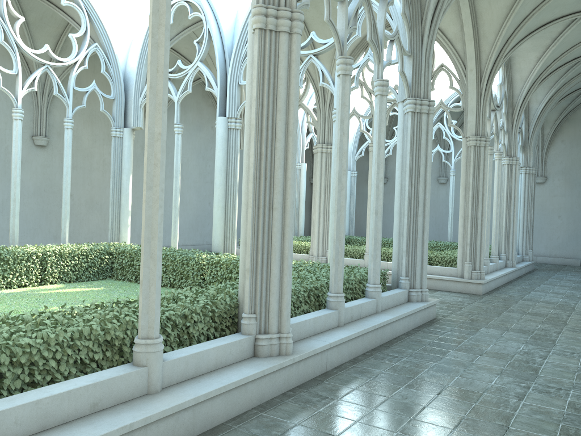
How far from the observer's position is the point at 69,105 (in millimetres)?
12657

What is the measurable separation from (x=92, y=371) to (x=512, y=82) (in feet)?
53.3

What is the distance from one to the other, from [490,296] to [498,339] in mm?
4824

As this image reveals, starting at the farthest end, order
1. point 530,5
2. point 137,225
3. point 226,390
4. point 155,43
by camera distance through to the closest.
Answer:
1. point 137,225
2. point 530,5
3. point 226,390
4. point 155,43

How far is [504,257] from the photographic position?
16870mm

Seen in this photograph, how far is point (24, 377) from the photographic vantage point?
12.1ft

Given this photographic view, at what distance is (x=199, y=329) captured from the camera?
519 centimetres

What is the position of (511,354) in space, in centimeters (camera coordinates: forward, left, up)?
(715, -314, -194)

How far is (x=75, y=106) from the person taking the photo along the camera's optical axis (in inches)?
685

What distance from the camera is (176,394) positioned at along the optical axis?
13.6 feet

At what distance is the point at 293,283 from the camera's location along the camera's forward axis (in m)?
7.00

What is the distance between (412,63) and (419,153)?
165 cm

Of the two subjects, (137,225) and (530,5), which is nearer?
(530,5)

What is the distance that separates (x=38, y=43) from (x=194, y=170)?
834cm

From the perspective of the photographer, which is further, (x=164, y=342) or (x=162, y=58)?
(x=164, y=342)

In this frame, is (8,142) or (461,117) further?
(461,117)

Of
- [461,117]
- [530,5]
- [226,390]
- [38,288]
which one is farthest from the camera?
[461,117]

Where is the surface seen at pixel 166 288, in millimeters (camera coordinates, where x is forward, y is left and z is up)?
(11409, 2811, -1602)

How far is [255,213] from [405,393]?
2.52m

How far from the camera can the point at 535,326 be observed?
919 cm

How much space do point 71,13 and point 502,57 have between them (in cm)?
1150

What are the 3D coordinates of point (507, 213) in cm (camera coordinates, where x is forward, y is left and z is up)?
(1690, -729, 14)

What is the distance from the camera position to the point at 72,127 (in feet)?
41.7
